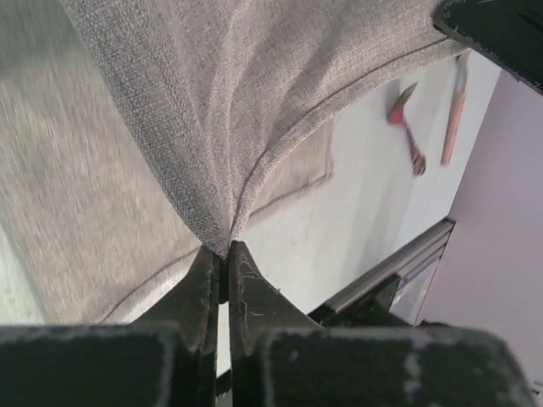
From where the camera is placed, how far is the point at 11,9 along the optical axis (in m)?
0.145

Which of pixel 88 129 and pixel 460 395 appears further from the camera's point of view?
pixel 88 129

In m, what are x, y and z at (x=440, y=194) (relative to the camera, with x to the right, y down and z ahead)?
(0.256, -0.015, 0.667)

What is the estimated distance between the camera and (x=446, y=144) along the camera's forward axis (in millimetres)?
581

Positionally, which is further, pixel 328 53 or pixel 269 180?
pixel 269 180

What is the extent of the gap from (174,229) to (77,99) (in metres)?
0.104

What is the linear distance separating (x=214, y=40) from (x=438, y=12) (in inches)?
4.97

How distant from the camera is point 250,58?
0.199m

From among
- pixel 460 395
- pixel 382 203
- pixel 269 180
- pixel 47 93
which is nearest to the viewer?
pixel 460 395

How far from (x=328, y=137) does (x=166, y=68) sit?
249 millimetres

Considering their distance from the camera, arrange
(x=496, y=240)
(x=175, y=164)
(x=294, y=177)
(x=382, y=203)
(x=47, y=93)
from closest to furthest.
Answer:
1. (x=175, y=164)
2. (x=47, y=93)
3. (x=294, y=177)
4. (x=382, y=203)
5. (x=496, y=240)

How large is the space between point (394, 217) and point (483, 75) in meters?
0.228

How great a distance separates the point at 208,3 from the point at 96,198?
0.355 ft

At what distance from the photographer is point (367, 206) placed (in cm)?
47.7

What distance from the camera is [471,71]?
53.8 centimetres

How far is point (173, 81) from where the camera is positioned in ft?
0.386

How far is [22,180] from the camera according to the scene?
6.87 inches

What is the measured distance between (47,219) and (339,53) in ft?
0.550

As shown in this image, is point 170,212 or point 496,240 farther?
point 496,240

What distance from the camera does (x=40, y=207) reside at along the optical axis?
0.186 metres

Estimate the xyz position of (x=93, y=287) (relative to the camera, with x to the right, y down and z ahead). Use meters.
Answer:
(-0.101, 0.047, 0.229)

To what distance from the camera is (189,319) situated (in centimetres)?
7.8

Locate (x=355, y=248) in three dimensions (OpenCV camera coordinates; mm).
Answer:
(96, 52, 503)
